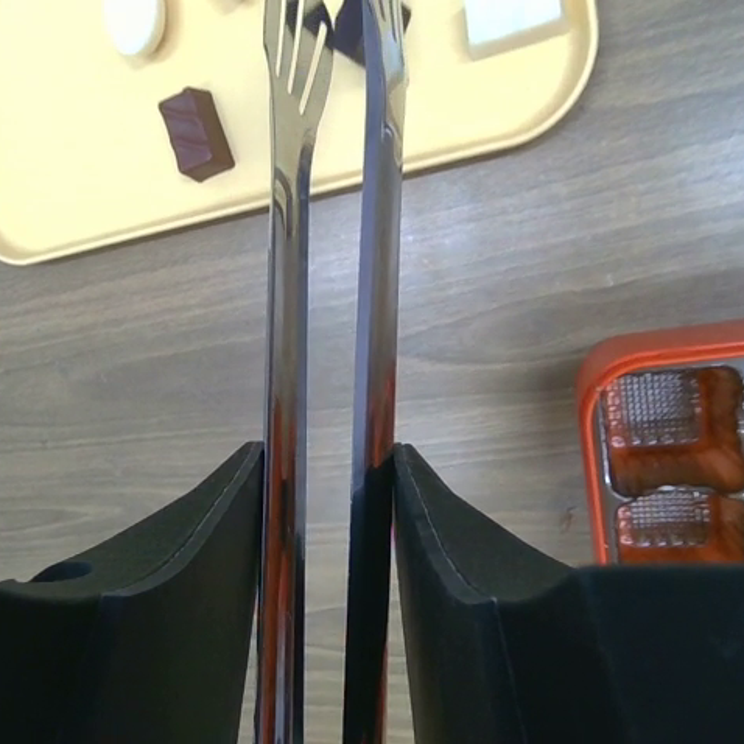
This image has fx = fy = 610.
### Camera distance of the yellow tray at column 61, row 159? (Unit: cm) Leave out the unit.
30.2

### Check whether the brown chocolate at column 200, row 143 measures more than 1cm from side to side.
yes

